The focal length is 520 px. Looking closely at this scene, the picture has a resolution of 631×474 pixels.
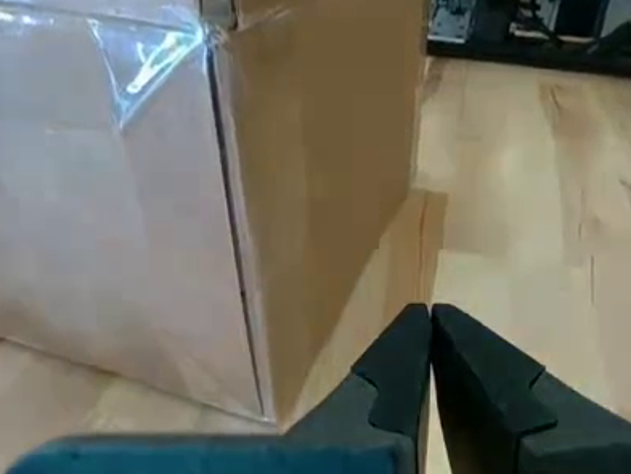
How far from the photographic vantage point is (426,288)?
27.8cm

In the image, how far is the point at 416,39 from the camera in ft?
0.971

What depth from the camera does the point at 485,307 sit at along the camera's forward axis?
265mm

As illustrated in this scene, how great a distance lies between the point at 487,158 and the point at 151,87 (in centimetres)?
30.5

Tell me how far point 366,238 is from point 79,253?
0.471ft

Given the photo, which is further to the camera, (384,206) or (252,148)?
(384,206)

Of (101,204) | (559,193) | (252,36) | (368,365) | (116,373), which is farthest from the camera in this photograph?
(559,193)

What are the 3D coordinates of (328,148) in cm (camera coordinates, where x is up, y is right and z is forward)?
(3.6, 0.6, 21.1)

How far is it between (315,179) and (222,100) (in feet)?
0.221

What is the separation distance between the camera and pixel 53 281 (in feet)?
0.726

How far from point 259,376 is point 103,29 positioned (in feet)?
0.425

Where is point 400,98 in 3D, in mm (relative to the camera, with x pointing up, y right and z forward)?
(80, 50, 297)

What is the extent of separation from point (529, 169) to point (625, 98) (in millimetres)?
219

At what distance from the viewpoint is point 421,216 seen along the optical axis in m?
0.334

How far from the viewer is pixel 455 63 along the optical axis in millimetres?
577

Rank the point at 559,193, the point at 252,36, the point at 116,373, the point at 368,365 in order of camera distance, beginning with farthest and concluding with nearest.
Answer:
the point at 559,193, the point at 116,373, the point at 252,36, the point at 368,365

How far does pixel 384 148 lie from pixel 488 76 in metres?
0.324

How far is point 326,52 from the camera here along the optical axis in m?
0.189

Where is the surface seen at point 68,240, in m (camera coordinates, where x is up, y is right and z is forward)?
(-0.001, -0.089, 0.202)

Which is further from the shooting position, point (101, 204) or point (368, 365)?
point (101, 204)

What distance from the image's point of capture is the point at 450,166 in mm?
384

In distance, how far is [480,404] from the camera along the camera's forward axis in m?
0.069

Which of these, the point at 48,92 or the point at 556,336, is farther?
the point at 556,336
